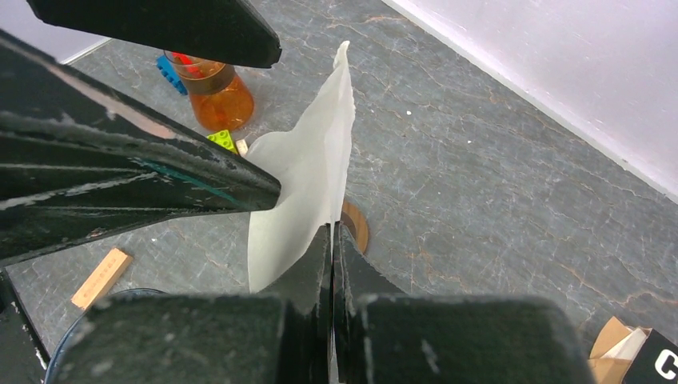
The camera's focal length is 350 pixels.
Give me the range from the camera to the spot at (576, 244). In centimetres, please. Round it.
43
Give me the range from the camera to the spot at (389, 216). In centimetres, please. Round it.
46
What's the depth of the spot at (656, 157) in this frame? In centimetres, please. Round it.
46
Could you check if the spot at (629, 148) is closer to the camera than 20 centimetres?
No.
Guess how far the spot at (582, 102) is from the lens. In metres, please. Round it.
0.49
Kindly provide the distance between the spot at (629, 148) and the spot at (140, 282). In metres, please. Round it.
0.68
